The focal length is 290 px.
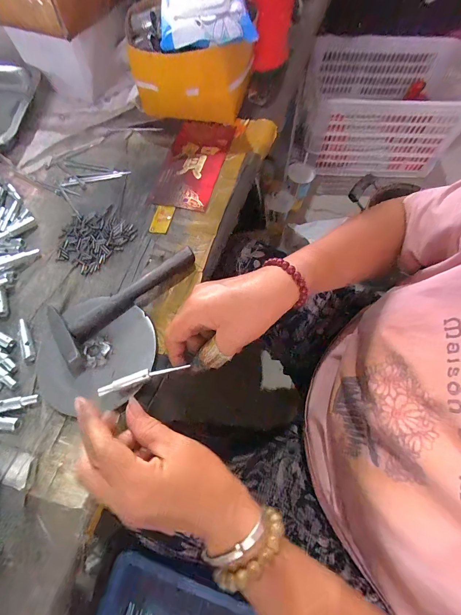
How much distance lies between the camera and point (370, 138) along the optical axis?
114.8 cm

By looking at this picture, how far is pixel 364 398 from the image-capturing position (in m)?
0.30

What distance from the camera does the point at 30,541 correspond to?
257 mm

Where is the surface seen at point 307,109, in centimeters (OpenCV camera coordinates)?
(25.3, -65.3, 95.6)

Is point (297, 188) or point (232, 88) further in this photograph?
point (297, 188)

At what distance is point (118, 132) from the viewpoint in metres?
0.47

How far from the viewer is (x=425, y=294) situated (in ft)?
0.87

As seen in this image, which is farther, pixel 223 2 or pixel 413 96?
pixel 413 96

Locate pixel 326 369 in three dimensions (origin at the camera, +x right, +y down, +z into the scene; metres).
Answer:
(0.133, 0.086, 0.402)

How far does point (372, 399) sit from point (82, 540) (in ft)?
0.96

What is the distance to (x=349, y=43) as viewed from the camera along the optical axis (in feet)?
4.06

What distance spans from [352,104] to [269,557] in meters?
1.28

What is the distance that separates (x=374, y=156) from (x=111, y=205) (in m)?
1.22

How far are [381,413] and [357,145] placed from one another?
124.1cm

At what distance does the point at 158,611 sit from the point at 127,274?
58.1cm

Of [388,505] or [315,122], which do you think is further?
[315,122]

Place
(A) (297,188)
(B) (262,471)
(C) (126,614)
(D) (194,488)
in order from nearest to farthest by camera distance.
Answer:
(D) (194,488) → (B) (262,471) → (C) (126,614) → (A) (297,188)

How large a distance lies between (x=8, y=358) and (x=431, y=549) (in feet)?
1.37

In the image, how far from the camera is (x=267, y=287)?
0.894ft

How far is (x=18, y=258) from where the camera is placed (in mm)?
364

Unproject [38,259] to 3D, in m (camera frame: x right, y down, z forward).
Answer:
(-0.249, -0.062, 0.377)

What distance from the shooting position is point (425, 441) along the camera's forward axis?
228mm

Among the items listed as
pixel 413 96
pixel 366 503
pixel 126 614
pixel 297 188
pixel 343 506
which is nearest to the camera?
pixel 366 503
